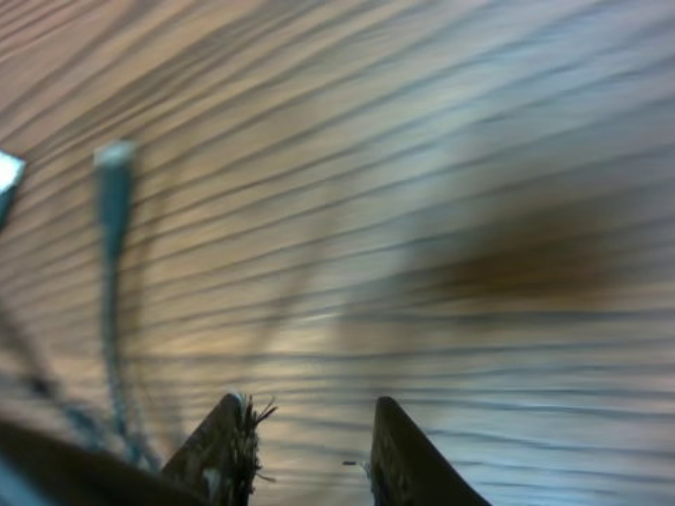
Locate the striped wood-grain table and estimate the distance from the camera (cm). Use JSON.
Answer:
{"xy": [536, 155], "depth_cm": 11.7}

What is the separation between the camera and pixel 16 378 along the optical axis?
0.20m

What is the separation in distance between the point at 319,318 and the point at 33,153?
13.9 centimetres

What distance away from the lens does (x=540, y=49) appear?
4.49 inches

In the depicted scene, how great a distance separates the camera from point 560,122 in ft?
0.38

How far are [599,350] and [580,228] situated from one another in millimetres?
32

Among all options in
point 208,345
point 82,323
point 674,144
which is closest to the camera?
point 674,144

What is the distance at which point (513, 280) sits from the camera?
0.12m

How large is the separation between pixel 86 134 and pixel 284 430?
0.435 feet

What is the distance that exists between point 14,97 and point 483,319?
0.654ft

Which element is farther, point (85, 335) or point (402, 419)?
point (85, 335)

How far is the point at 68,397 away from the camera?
0.627ft

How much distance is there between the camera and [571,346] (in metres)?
0.12

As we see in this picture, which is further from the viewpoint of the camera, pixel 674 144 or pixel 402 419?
pixel 674 144

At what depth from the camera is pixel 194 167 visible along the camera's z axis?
0.15 m

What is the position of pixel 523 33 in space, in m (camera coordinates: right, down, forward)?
(0.047, -0.055, 0.115)

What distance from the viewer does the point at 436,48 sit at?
122 millimetres

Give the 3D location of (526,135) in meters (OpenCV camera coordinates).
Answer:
(0.048, -0.030, 0.118)
